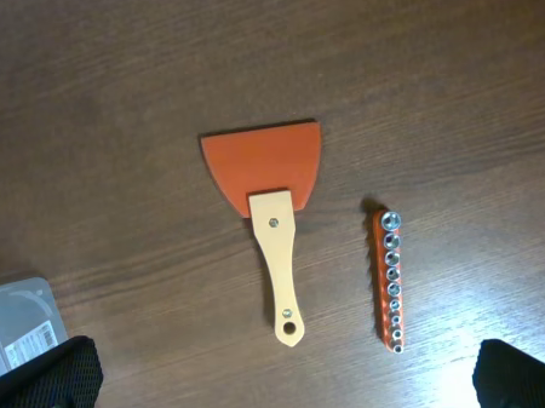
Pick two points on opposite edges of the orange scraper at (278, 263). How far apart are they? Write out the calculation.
True size ≈ 18.1 cm
Edge pixels: (259, 130), (291, 345)
Size in pixels = √((291 − 259)² + (345 − 130)²) = 217 px
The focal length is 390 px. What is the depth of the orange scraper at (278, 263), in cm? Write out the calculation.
Distance from the camera = focal length × true size / size in pixels = 390 × 18.1 / 217 = 32.5 cm
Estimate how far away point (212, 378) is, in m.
0.344
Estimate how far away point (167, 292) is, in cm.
33.8
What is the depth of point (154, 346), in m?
0.341
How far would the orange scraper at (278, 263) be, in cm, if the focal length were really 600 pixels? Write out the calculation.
Distance from the camera = focal length × true size / size in pixels = 600 × 18.1 / 217 = 50.0 cm
